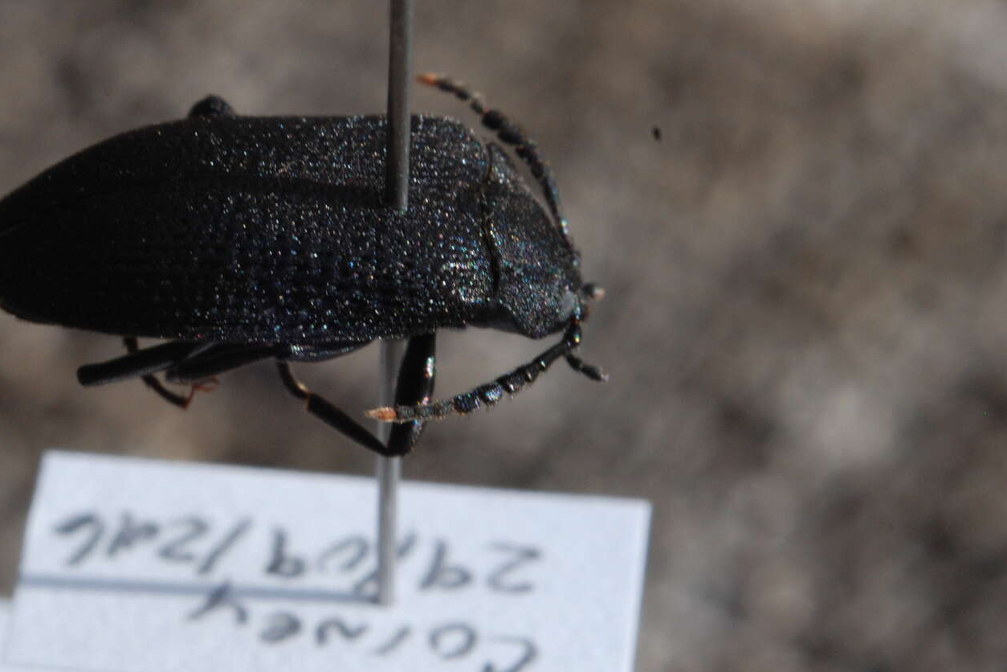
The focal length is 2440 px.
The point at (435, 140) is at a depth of 5.7 centimetres.
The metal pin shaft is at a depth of 5.1 centimetres.
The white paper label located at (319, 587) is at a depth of 5.9 centimetres.
